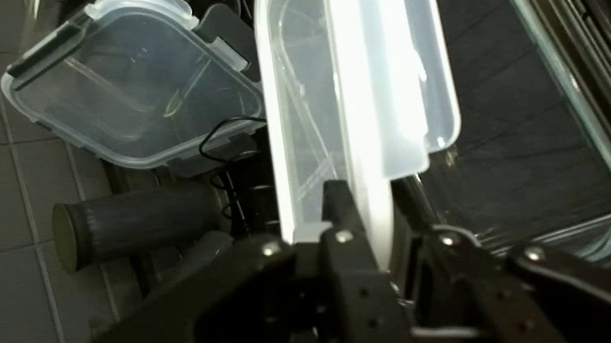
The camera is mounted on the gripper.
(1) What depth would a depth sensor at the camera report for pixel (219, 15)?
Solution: From the lens, pixel (219, 15) is about 326 millimeters away.
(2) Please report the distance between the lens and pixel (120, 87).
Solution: The range from the camera to pixel (120, 87) is 380 millimeters.
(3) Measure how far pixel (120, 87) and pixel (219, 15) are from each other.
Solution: The real-world distance between pixel (120, 87) and pixel (219, 15) is approximately 107 millimeters.
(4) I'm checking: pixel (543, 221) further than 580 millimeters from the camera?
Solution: No
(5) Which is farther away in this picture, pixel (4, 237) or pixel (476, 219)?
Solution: Between pixel (4, 237) and pixel (476, 219), the object deeper in the scene is pixel (4, 237).
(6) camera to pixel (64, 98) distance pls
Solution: The photo places pixel (64, 98) at a depth of 379 millimeters.
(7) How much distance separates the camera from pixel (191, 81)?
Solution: Relative to the camera, pixel (191, 81) sits at a depth of 371 millimeters.
